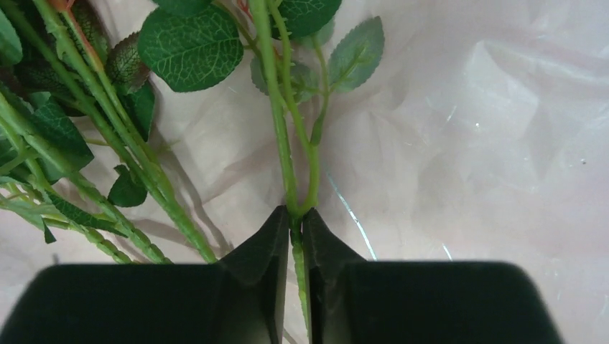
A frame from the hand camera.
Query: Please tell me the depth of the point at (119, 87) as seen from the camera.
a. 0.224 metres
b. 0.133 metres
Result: b
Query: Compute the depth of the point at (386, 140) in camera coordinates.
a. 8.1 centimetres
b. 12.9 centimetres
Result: b
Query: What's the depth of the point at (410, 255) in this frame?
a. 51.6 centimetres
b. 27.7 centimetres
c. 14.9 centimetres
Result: c
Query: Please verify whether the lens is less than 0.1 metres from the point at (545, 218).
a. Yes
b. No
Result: b
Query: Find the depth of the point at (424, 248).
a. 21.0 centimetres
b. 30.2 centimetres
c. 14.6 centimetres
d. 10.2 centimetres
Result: c
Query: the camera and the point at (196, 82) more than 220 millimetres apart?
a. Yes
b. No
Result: b
